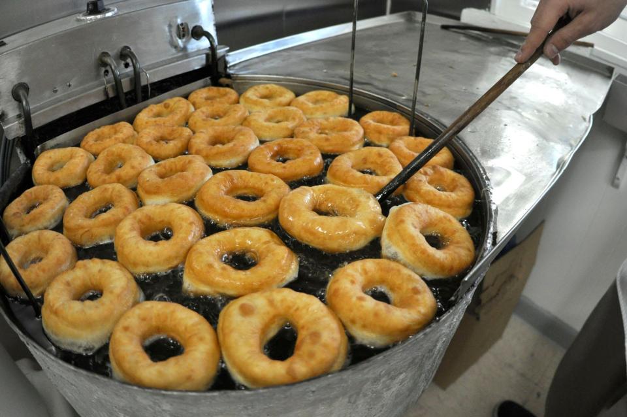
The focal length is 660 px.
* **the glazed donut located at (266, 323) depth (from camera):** 495 millimetres
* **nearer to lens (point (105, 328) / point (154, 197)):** point (105, 328)
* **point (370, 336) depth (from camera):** 498 millimetres
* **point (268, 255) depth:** 546 millimetres
